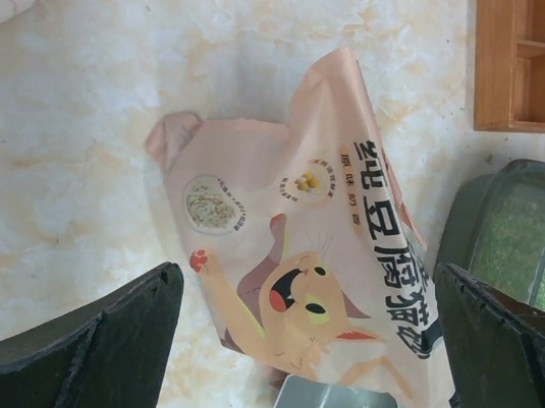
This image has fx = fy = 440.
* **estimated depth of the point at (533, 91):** 19.8 in
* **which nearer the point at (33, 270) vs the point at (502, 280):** The point at (33, 270)
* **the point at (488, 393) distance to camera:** 4.0 in
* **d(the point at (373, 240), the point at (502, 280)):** 8.5 in
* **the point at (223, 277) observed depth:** 12.7 in
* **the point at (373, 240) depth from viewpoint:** 10.0 in
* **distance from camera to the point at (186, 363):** 15.0 in
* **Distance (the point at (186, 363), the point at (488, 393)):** 12.6 in
